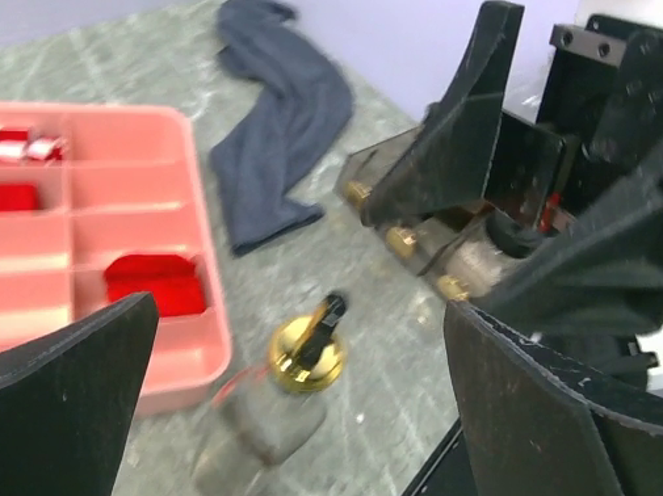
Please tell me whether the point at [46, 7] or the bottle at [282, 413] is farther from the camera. The point at [46, 7] is further away.
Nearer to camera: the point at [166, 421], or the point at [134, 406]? That would be the point at [134, 406].
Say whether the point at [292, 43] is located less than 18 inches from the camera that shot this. no
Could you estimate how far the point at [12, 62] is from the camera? The camera is 24.6 inches from the point at [12, 62].
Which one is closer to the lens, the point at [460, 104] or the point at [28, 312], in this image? The point at [460, 104], it seems.
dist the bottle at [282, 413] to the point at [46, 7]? My estimate is 25.8 inches.
